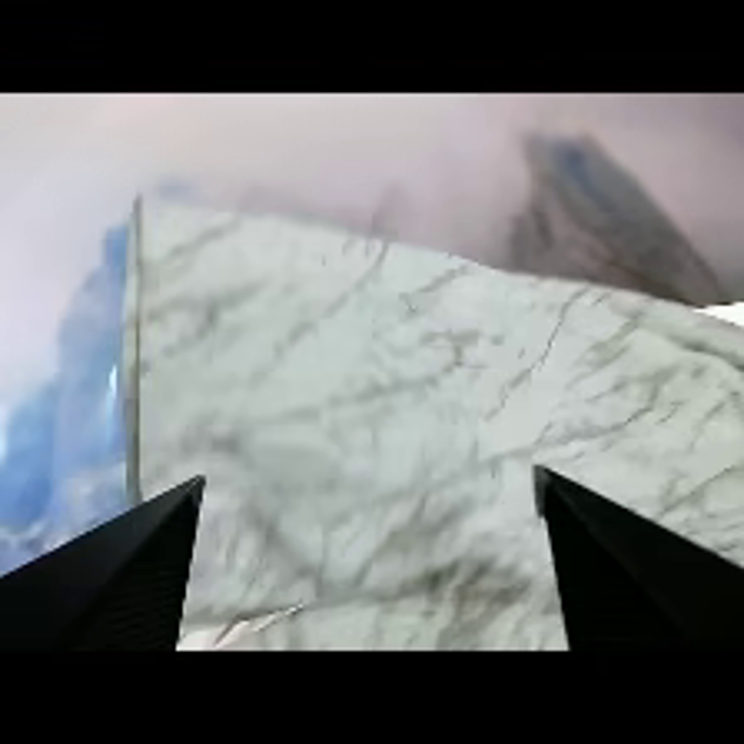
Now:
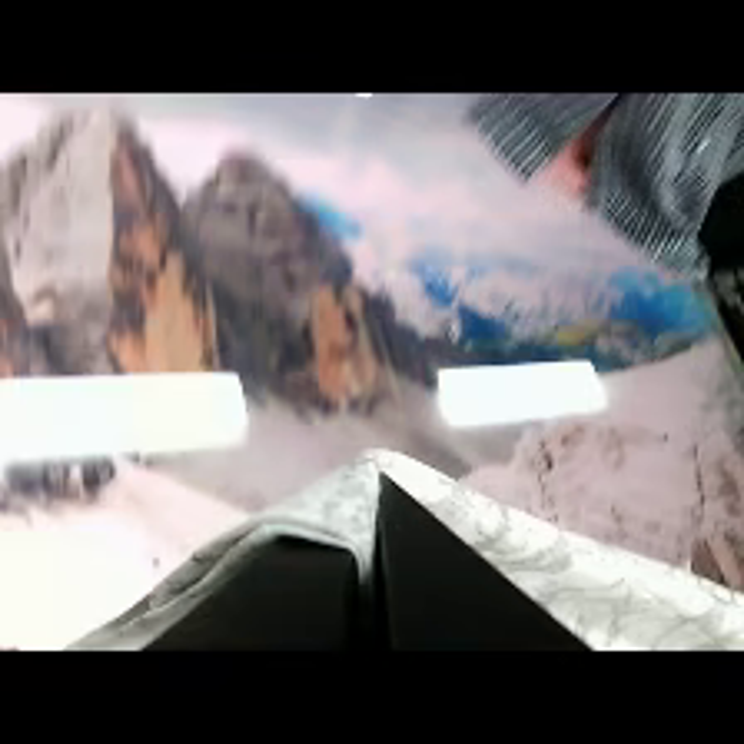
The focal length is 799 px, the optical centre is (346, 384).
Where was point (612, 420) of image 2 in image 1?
out of view
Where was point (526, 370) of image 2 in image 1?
out of view
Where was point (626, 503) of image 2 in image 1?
out of view
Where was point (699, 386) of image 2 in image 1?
out of view
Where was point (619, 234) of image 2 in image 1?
out of view
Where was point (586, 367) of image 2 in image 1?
out of view
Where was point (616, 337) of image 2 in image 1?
out of view
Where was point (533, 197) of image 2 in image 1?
out of view
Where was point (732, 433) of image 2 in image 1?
out of view
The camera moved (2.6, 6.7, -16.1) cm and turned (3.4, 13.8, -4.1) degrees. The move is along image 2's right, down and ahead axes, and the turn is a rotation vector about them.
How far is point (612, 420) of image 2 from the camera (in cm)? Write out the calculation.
Same point in image 1: out of view, so can't triangulate
Depth by eye ≈ 89.4 cm
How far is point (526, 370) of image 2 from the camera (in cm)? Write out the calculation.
Same point in image 1: out of view, so can't triangulate
Depth by eye ≈ 84.1 cm
